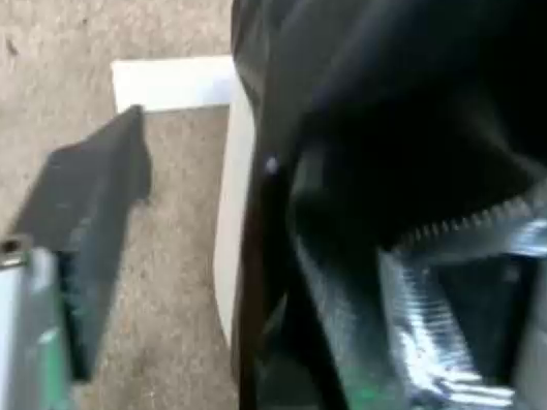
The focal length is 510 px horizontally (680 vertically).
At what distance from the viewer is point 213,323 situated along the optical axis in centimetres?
36.1

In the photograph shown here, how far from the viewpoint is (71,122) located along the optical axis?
1.328 feet

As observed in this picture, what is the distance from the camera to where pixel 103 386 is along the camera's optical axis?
32.2 cm

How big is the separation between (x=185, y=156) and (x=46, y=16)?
0.181 meters

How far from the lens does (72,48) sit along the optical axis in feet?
1.466

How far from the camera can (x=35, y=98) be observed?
407 mm

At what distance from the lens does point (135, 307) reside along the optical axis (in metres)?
0.350

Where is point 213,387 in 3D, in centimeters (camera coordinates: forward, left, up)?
(34.2, 4.1, -9.1)

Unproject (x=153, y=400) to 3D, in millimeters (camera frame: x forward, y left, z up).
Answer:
(328, 78, -94)

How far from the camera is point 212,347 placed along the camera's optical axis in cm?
35.4

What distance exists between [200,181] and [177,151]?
0.097 ft

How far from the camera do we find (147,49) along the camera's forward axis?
0.471m

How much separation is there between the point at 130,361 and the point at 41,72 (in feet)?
0.708

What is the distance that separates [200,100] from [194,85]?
0.049 ft

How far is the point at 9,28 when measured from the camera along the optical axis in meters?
0.438

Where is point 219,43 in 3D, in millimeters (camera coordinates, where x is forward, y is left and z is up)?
(503, 55, 123)
